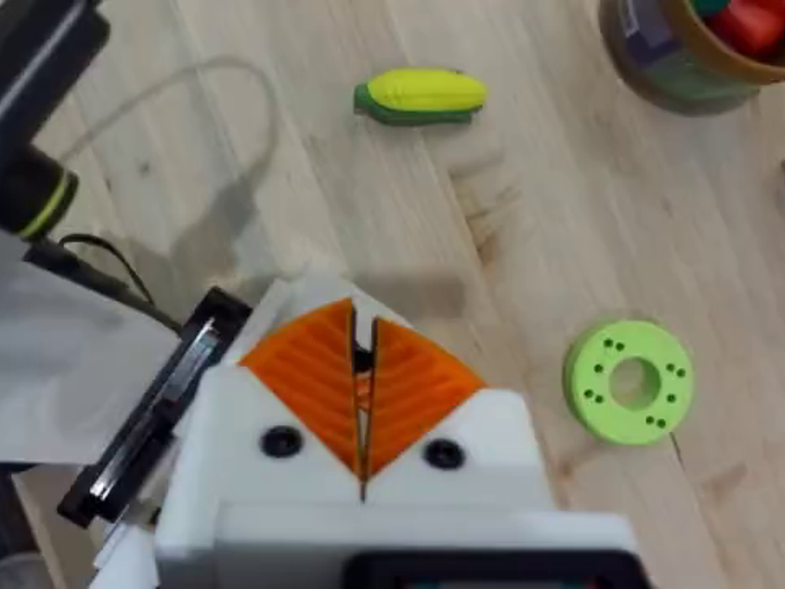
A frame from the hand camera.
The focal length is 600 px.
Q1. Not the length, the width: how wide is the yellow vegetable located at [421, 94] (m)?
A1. 0.04

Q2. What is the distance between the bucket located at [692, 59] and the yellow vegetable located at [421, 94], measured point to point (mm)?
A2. 166

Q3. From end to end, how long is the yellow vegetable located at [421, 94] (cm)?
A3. 9

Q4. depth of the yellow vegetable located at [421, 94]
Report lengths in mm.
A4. 396

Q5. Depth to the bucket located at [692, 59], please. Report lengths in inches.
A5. 14

